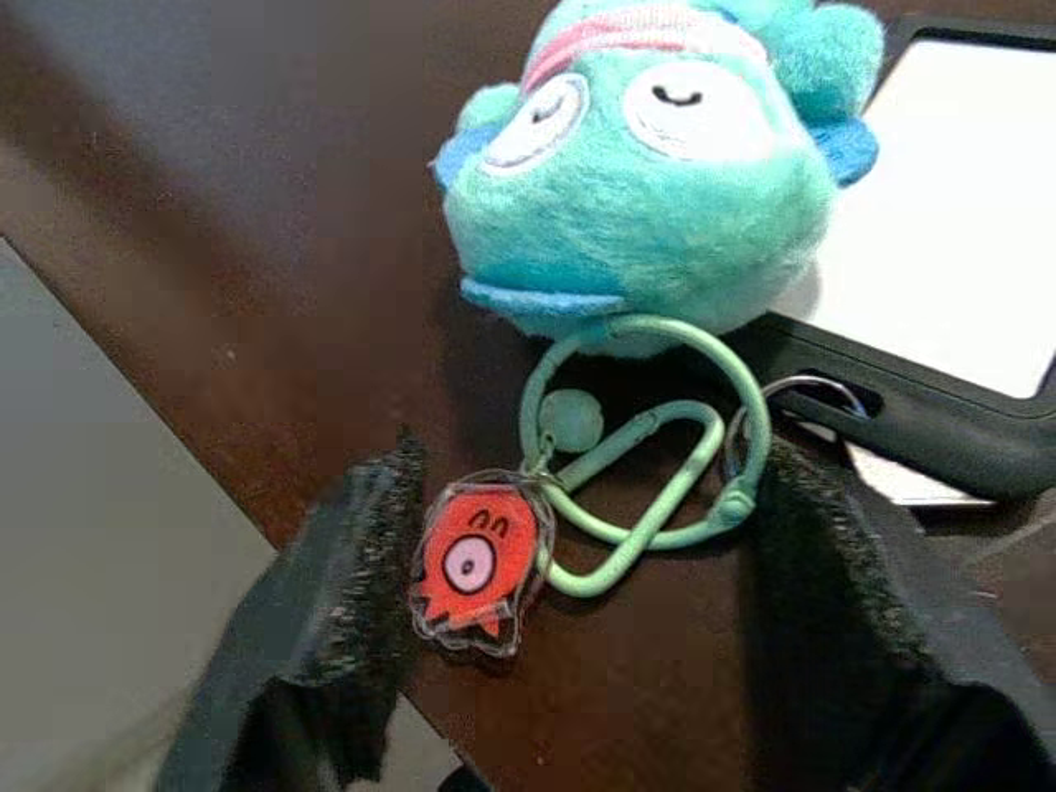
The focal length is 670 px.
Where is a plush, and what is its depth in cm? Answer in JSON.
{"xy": [672, 144], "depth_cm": 9.5}
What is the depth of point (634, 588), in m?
0.104
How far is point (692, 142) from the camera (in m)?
0.095
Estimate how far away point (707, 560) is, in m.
0.104
